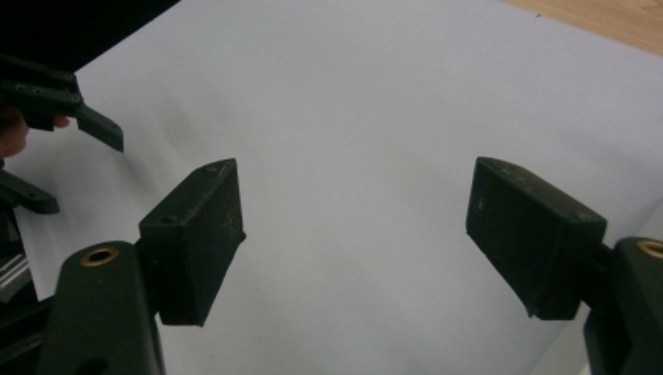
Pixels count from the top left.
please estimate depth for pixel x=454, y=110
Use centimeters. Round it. Somewhere near 28 centimeters.
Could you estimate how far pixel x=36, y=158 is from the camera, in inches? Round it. I'd estimate 15 inches.
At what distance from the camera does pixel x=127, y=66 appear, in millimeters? About 432 millimeters from the camera.
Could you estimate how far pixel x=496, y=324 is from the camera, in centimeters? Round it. I'd say 20 centimeters.
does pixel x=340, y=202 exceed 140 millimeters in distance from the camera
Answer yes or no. Yes
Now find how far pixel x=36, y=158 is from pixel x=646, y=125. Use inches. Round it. Close to 23 inches.
